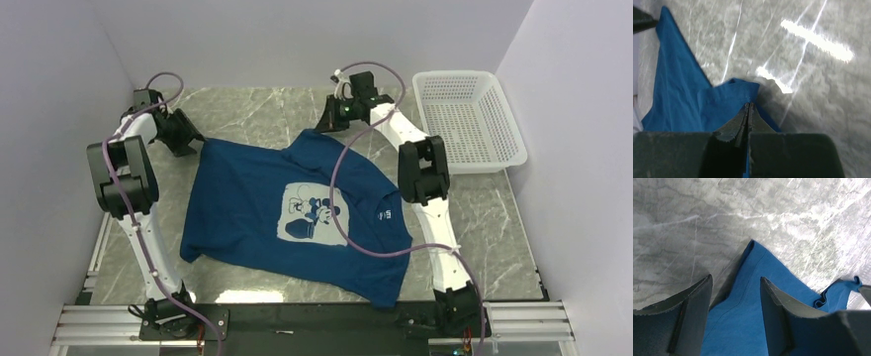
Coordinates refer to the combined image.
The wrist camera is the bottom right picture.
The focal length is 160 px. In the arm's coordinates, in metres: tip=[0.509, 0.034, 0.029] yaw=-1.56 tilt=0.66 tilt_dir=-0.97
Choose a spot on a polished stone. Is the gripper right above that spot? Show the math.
Polished stone: pixel (694, 211)
Going straight down, the gripper lands at: (728, 271)
Gap right in the picture ≈ -0.026 m
Gap up in the picture ≈ 0.063 m
Picture right, in the arm's axes = (cos(yaw), sin(yaw)) = (cos(-1.56), sin(-1.56)) = (0.011, -1.000)
Picture up, in the arm's axes = (-sin(yaw), cos(yaw)) = (1.000, 0.011)
Move = gap right * picture right + gap up * picture up = -0.026 * (0.011, -1.000) + 0.063 * (1.000, 0.011) = (0.063, 0.027) m
Target = tip + move = (0.509, 0.034) + (0.063, 0.027) = (0.572, 0.061) m
Distance to move = sqrt(0.063^2 + 0.027^2) = 0.069 m
Lined up (within 0.02 m)? 0.069 >= 0.02, so no
